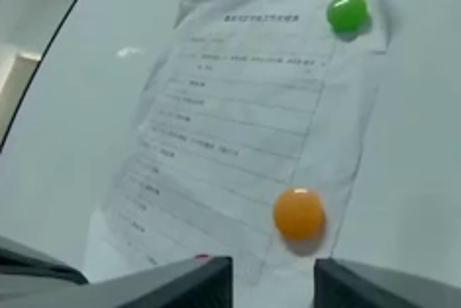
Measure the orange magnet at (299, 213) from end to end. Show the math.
Real size ≈ 3.0 cm
Edges: (299, 189), (299, 242)
Size in pixels = 242 - 189 = 53 px
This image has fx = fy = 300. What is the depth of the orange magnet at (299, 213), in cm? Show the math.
Depth = focal length · real size / size in pixels = 300 · 3.0 / 53 = 17.0 cm
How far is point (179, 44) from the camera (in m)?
0.280
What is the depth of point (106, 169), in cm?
26.6
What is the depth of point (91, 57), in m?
0.388
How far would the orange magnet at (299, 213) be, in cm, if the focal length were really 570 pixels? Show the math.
Depth = focal length · real size / size in pixels = 570 · 3.0 / 53 = 32.3 cm
